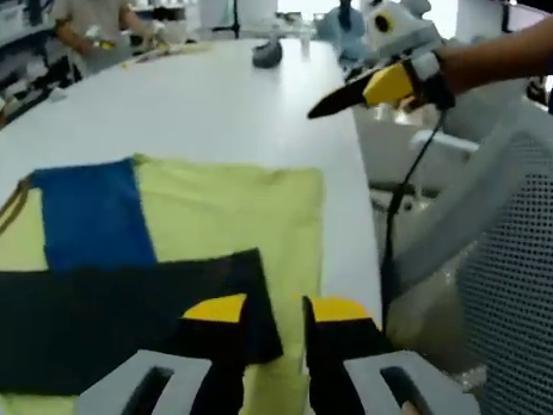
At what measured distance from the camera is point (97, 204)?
0.762 ft

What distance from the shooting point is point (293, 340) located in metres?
0.151

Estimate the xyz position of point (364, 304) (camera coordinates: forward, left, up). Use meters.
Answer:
(0.170, -0.065, -0.073)

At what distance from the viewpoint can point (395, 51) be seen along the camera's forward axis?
228mm

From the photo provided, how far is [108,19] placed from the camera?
0.892 m

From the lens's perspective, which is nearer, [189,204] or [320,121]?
[189,204]

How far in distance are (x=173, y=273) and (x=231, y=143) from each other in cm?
21.1

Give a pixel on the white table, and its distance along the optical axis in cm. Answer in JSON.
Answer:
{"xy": [212, 100], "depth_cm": 47.8}

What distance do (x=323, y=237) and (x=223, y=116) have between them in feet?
0.978

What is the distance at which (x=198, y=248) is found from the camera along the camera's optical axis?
8.02 inches

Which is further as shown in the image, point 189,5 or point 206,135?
point 189,5

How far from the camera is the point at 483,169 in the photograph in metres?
0.120

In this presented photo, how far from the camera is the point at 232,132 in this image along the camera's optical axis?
14.28 inches

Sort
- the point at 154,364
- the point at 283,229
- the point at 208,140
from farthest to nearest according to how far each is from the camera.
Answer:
the point at 208,140 > the point at 283,229 > the point at 154,364

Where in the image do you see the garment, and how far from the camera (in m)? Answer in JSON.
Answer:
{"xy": [164, 243], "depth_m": 0.205}

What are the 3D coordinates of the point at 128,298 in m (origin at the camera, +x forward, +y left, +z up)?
(0.161, 0.112, -0.072)

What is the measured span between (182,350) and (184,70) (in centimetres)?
88.7

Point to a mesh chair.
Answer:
(510,291)

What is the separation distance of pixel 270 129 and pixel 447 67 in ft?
0.875

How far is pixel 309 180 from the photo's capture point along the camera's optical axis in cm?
27.8

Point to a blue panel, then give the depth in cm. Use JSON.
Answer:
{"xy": [92, 214], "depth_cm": 22.1}
